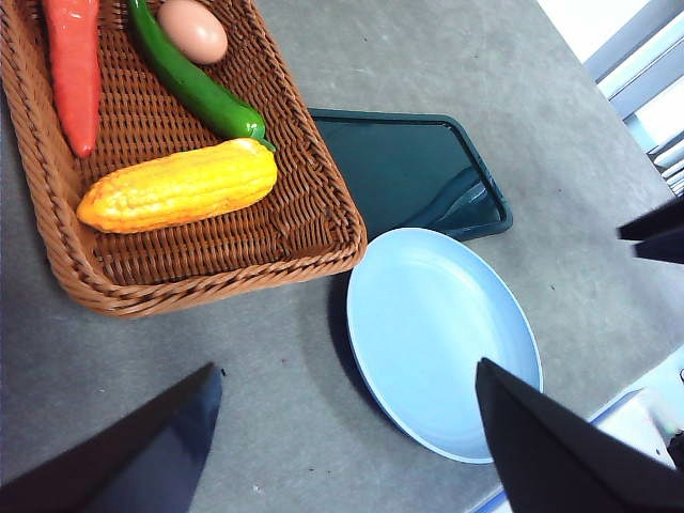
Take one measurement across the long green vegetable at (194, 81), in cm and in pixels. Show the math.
Actual size ≈ 2.9 cm
Edges: (178, 98), (204, 72)
Apparent size = √((204 − 178)² + (98 − 72)²) = 37 px
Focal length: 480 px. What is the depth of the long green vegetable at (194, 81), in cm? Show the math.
Depth = focal length × actual size ÷ apparent size = 480 × 2.9 ÷ 37 = 37.6 cm
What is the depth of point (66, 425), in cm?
26.0
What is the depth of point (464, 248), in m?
0.467
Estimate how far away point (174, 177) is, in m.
0.297
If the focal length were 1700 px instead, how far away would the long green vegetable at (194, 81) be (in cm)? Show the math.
Depth = focal length × actual size ÷ apparent size = 1700 × 2.9 ÷ 37 = 133.2 cm
